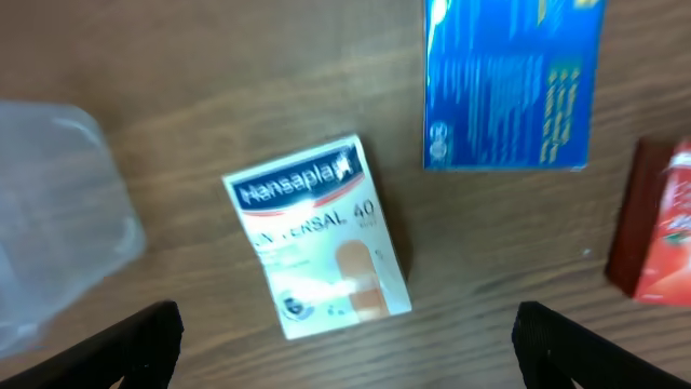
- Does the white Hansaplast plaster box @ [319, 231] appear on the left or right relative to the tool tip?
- Left
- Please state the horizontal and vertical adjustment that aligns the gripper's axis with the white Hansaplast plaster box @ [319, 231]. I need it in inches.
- Left 1 inch, down 1 inch
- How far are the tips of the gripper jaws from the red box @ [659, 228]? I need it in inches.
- 7 inches
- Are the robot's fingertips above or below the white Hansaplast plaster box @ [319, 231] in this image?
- Below
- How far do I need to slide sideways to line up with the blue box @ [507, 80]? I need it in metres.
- Right 0.08 metres
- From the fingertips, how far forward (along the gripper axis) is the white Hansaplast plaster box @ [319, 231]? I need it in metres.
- 0.10 metres
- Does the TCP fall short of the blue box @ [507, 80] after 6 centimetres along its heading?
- Yes
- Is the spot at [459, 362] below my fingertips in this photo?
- Yes
